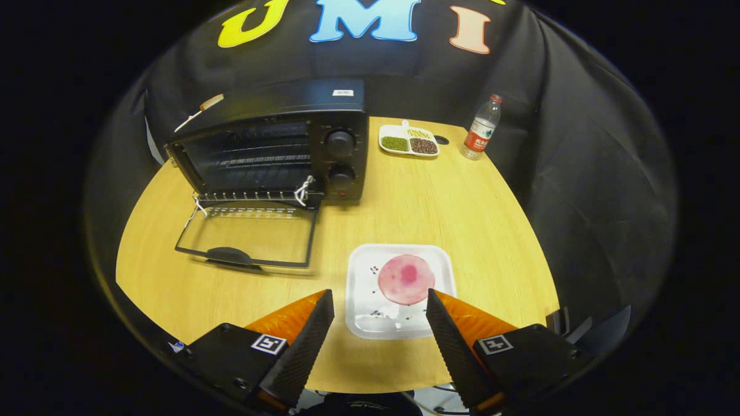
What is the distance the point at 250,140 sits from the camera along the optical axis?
1.249 ft

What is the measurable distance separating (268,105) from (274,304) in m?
0.32

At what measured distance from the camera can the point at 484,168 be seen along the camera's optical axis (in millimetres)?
468

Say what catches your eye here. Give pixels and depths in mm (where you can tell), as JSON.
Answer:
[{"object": "small white divided dish", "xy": [409, 141], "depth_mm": 496}, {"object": "white square tray", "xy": [364, 295], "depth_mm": 238}, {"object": "black toaster oven", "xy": [274, 141], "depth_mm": 386}, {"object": "plastic water bottle", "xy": [482, 129]}]

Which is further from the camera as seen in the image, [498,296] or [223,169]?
[223,169]

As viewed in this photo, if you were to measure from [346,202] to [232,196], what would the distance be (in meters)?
0.22

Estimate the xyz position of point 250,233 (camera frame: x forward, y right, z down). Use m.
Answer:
(0.297, -0.209, 0.048)

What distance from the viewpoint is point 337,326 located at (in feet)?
0.67

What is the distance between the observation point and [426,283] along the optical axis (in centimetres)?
25.2

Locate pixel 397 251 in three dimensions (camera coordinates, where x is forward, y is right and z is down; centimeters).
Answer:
(29.1, 4.0, 7.6)

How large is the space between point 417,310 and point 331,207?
9.45 inches

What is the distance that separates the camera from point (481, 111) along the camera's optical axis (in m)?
0.38

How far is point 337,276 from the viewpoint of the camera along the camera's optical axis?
258mm

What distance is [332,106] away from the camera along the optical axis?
211 millimetres

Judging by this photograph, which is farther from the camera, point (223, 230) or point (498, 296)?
point (223, 230)

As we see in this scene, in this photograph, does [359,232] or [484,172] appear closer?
[359,232]

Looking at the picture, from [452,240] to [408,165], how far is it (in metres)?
0.23

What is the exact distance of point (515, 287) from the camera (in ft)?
0.79
